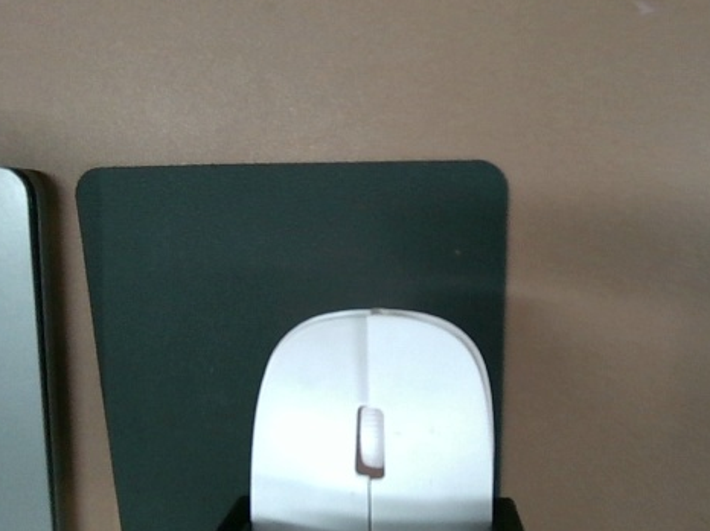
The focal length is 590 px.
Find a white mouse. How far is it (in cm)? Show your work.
Location: (374, 449)
Opposite edges: (252, 495), (492, 495)
Size in pixels = 492 − 252 = 240 px
Physical size ≈ 5.5 cm
Distance from the camera = focal length × physical size / size in pixels = 590 × 5.5 / 240 = 13.5 cm
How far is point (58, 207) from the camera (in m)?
0.23
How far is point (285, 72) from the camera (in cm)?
20.8
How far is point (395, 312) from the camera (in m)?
0.14
